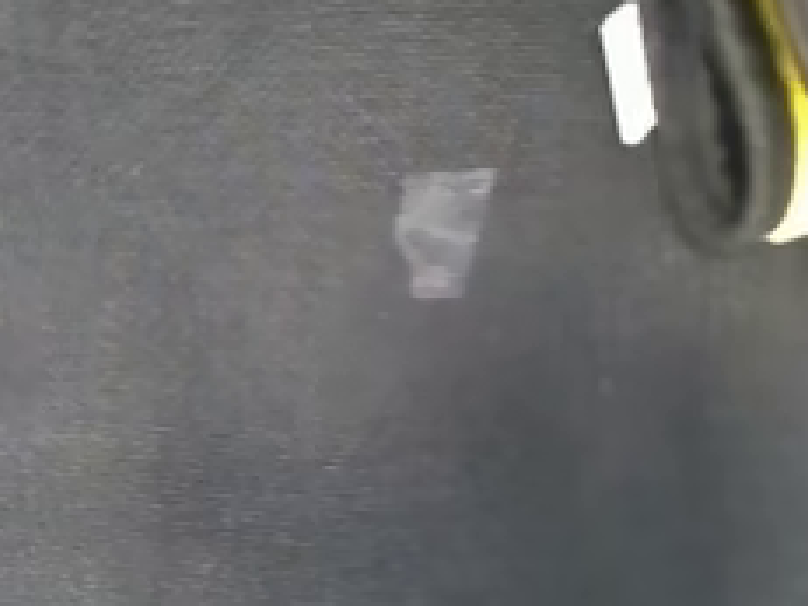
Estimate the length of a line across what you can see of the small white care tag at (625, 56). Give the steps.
Real span ≈ 2.7 cm
Endpoints: (617, 7), (639, 141)
Span in the image = √((639 - 617)² + (141 - 7)²) = 136 px
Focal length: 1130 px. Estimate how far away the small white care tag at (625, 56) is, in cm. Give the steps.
Distance from the camera = focal length × real span / span in the image = 1130 × 2.7 / 136 = 22.4 cm
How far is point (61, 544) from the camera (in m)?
0.222
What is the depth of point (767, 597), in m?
0.248
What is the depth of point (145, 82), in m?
0.211
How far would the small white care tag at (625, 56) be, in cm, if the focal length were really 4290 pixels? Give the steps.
Distance from the camera = focal length × real span / span in the image = 4290 × 2.7 / 136 = 85.2 cm
